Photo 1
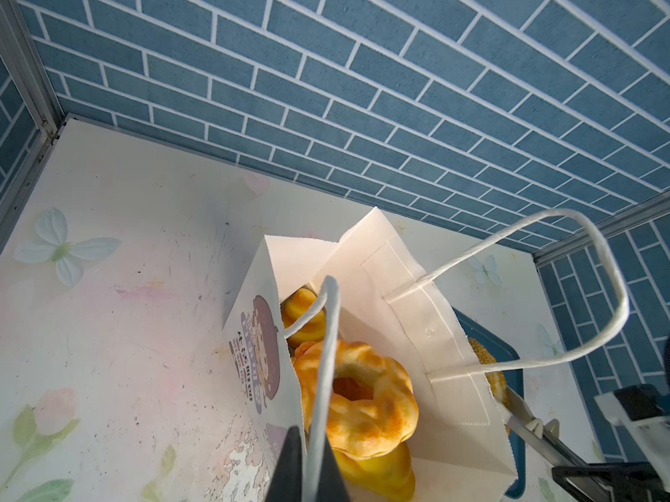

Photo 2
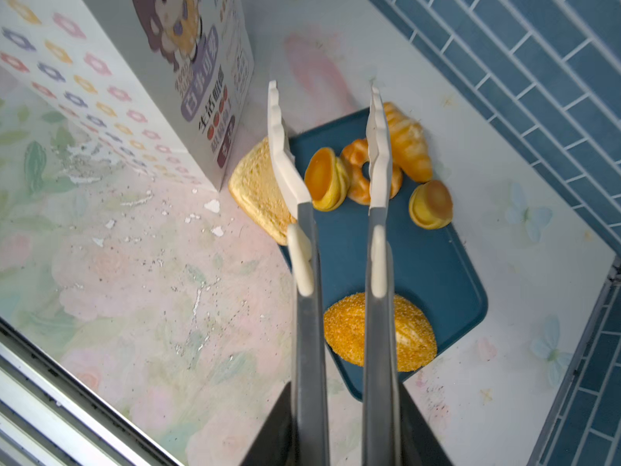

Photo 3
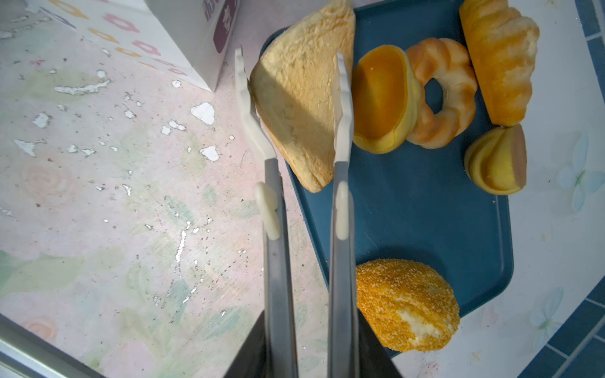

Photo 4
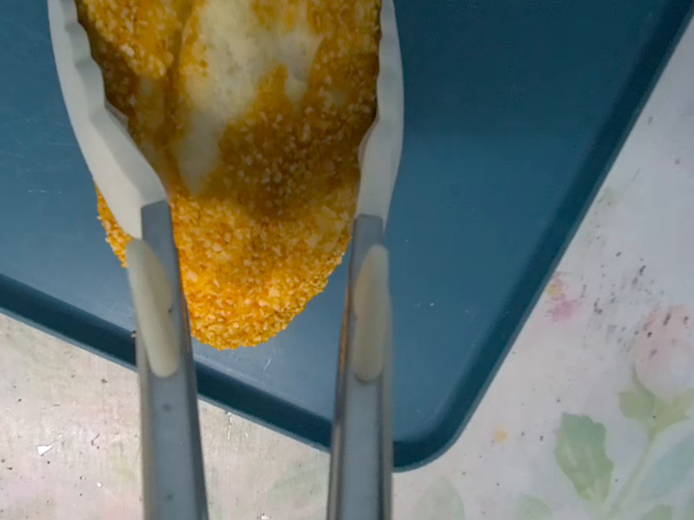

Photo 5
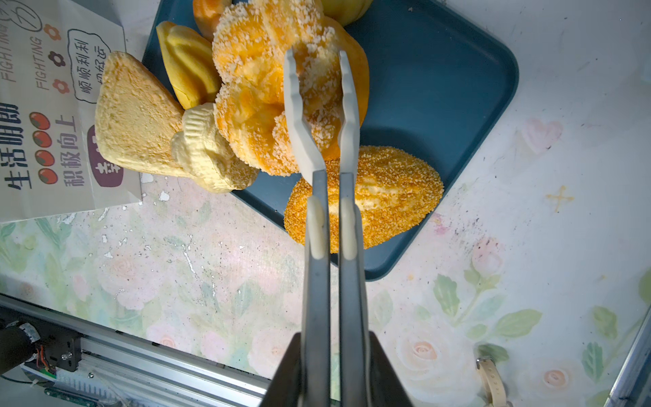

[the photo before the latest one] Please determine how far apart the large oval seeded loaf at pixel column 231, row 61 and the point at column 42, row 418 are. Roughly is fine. 19 cm.
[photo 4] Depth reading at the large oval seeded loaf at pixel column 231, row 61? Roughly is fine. 12 cm.
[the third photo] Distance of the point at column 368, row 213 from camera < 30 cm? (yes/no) Yes.
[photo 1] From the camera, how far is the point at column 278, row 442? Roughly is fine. 18 cm.
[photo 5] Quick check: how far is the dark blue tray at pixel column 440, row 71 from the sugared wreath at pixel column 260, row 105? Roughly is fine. 19 cm.
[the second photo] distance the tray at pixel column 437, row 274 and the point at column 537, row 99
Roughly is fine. 33 cm.
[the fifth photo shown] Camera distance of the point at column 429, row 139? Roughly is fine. 25 cm.
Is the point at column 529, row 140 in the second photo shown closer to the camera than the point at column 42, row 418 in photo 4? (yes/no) No.
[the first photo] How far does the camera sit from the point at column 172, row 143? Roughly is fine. 52 cm.
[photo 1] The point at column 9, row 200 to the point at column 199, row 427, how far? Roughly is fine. 42 cm.
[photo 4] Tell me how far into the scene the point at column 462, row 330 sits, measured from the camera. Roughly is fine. 24 cm.
